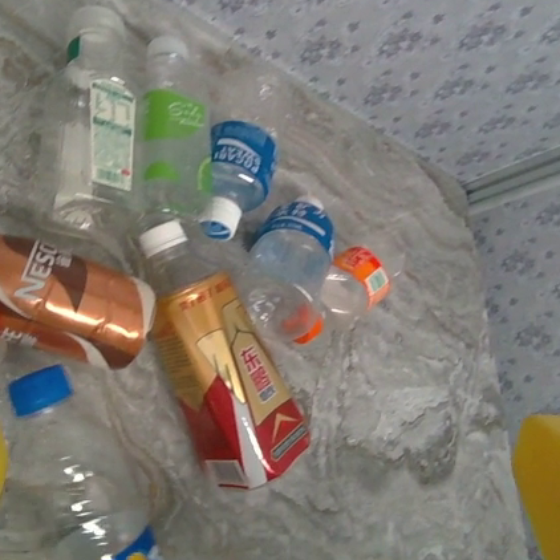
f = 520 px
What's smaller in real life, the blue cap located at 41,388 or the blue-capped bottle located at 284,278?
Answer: The blue cap.
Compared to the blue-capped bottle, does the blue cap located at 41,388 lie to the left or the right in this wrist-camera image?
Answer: Left.
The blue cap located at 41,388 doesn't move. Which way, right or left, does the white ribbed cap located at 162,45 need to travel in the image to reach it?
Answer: Left.
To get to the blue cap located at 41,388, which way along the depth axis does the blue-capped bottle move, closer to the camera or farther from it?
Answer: Closer.
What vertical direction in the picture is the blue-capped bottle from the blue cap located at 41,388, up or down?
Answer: Up.
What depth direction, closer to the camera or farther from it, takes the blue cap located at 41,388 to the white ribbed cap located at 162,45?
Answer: Farther.
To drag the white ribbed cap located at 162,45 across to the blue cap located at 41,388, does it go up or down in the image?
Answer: Down.
